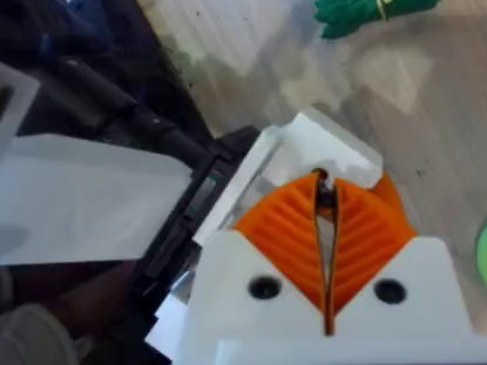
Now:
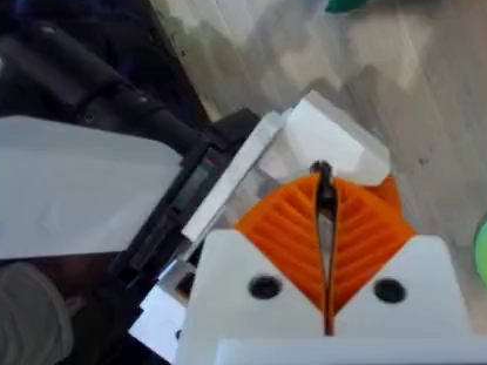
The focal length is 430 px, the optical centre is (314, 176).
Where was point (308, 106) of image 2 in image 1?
[304, 118]
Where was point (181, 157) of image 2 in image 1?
[191, 170]
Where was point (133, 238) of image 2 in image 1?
[148, 247]
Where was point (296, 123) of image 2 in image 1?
[294, 134]
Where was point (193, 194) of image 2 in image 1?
[202, 202]
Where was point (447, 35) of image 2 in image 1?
[435, 54]
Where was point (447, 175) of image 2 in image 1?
[445, 185]
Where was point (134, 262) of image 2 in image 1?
[150, 270]
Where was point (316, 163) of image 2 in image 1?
[314, 169]
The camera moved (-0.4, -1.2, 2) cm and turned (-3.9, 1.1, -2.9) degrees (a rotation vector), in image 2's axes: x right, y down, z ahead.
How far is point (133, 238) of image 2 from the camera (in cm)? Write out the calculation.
In image 1: (148, 247)
Lens distortion: small
Without the rotation = (148, 247) rotated by (3.9, -1.1, 2.9) degrees = (137, 209)
Parallax in y = 209 - 238 = -29 px
Pixels from centre = 209 - 176 = 33 px
Depth = (focal length * move down - pixels from centre * move ahead) / parallax = (430 * (-1.2) - 33 * 2) / (-29) = (-516 - 66) / (-29) = -582 / (-29) = 20.1 cm
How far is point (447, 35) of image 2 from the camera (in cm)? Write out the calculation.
In image 1: (435, 54)
Lens distortion: small
Without the rotation = (435, 54) rotated by (3.9, -1.1, 2.9) degrees = (435, 29)
Parallax in x = 435 - 447 = -12 px
Pixels from centre = 435 - 314 = 121 px
Depth = (focal length * move right - pixels from centre * move ahead) / parallax = (430 * (-0.4) - 121 * 2) / (-12) = (-172 - 242) / (-12) = -414 / (-12) = 34.5 cm
